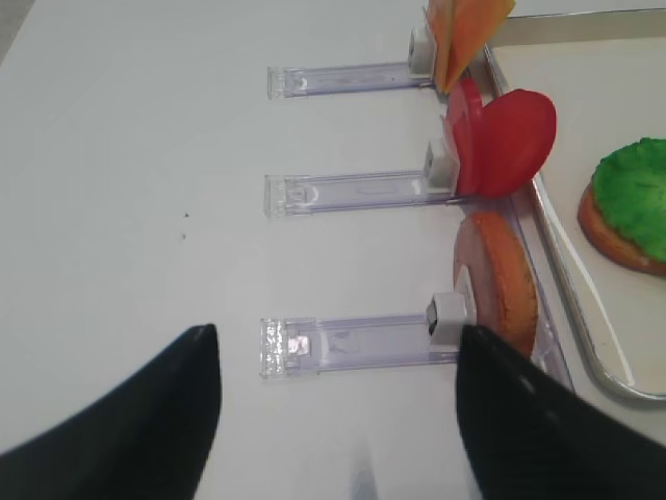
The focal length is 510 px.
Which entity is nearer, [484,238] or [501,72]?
[484,238]

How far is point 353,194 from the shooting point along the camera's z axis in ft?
1.319

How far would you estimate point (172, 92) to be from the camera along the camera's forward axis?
1.601 feet

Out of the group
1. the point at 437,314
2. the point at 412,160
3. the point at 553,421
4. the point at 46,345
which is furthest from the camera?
the point at 412,160

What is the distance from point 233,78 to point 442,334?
1.065 ft

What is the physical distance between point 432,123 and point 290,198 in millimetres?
142

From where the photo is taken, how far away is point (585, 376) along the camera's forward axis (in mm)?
310

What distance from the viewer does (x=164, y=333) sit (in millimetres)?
341

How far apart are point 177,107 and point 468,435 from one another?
1.423 ft

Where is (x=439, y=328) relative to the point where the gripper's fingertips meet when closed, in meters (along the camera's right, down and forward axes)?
(0.060, 0.031, 0.175)

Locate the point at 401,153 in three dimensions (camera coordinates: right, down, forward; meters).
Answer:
(0.056, -0.061, 0.424)

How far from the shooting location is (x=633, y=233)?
34.5cm

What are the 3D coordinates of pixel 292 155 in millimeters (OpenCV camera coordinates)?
(-35, -60, 431)

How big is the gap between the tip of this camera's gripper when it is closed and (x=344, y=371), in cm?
20.8

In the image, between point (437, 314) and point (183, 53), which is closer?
point (437, 314)

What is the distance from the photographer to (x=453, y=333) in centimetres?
29.9

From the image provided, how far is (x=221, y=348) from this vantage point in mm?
332

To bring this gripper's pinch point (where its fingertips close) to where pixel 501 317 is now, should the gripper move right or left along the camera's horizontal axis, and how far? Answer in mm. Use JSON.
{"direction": "right", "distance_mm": 78}

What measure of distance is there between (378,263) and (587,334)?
0.454 feet

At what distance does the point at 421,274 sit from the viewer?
35.7 cm

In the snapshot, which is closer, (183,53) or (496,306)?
(496,306)

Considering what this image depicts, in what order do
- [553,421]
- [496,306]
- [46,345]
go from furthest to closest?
1. [46,345]
2. [496,306]
3. [553,421]

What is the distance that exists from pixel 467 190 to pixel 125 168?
28.1 cm

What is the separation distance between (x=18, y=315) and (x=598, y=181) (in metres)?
0.419

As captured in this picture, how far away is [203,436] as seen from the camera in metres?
0.108

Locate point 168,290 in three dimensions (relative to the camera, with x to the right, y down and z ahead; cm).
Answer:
(-11.7, 4.5, 36.0)

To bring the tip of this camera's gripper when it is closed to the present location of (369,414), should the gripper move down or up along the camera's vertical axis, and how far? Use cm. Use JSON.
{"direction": "down", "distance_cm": 8.3}
